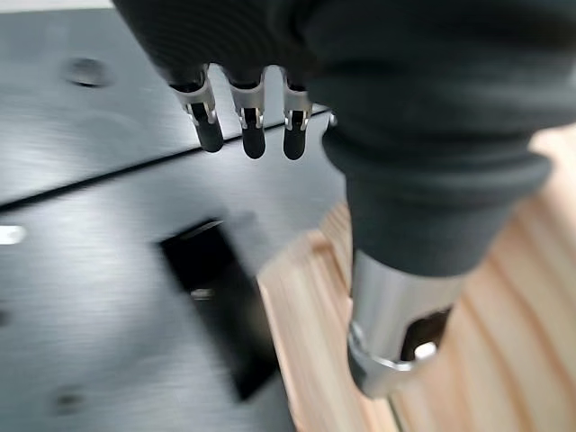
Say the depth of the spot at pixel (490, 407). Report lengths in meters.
About 0.066 meters.

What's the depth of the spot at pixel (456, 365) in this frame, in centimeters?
About 7.1 centimeters.

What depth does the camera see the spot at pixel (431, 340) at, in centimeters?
About 6.7 centimeters.

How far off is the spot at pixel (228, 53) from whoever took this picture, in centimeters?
About 7.7 centimeters.

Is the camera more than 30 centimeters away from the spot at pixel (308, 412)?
Nope.

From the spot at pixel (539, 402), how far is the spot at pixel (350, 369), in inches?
About 1.6 inches.

